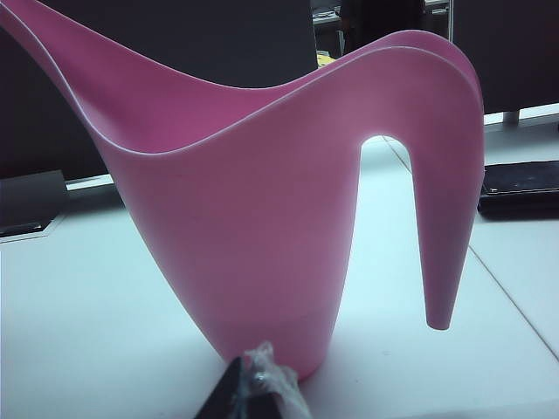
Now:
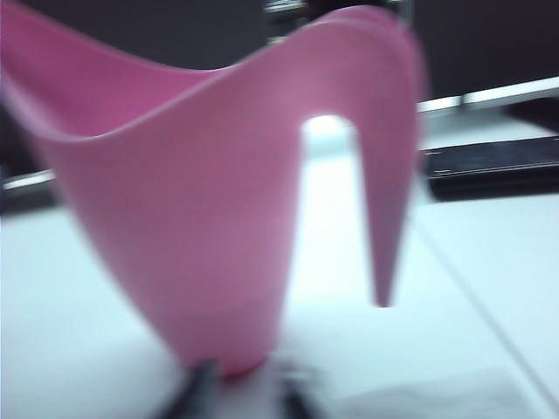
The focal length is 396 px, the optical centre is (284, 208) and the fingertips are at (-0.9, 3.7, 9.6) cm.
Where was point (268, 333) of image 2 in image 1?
[320, 346]
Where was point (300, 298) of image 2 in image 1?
[349, 311]
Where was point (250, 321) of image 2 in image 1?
[305, 332]
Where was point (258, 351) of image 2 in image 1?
[310, 362]
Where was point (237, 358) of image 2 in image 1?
[290, 367]
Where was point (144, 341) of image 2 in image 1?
[199, 341]
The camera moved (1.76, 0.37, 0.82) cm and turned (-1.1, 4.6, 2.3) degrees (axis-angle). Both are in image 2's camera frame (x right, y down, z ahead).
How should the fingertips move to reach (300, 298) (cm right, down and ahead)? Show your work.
Match in image 1: (349, 311)
Lens distortion: small
With the camera's turn undone = (349, 311) rotated by (1.1, -4.6, -2.3) degrees = (320, 300)
Parallax in x = 320 - 300 = 20 px
Pixels from centre = 320 - 284 = 36 px
Depth = (focal length * move right - pixels from centre * move ahead) / parallax = (396 * 1.76 - 36 * 0.82) / 20 = (696.96 - 29.52) / 20 = 667.44 / 20 = 33.4 cm
Right of the camera = (x - centre x) * depth / focal length = (300 - 284) * 33.4 / 396 = 1.3 cm
Down from the camera = (y - centre y) * depth / focal length = (298 - 208) * 33.4 / 396 = 7.6 cm
Offset = (right, down, depth) - fingertips = (1.3, 7.6, 33.4) - (-0.9, 3.7, 9.6) = (2.2, 3.9, 23.8) cm
If I closed now, would that point be between the fingertips? no
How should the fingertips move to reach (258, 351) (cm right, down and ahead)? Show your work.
Match in image 1: (310, 362)
Lens distortion: small
With the camera's turn undone = (310, 362) rotated by (1.1, -4.6, -2.3) degrees = (284, 352)
Parallax in x = 284 - 258 = 26 px
Pixels from centre = 284 - 284 = 0 px
Depth = (focal length * move right - pixels from centre * move ahead) / parallax = (396 * 1.76 - 0 * 0.82) / 26 = (696.96 - 0) / 26 = 696.96 / 26 = 26.8 cm
Right of the camera = (x - centre x) * depth / focal length = (258 - 284) * 26.8 / 396 = -1.8 cm
Down from the camera = (y - centre y) * depth / focal length = (351 - 208) * 26.8 / 396 = 9.7 cm
Offset = (right, down, depth) - fingertips = (-1.8, 9.7, 26.8) - (-0.9, 3.7, 9.6) = (-0.9, 6.0, 17.2) cm
If I closed now, would that point be between the fingertips? no
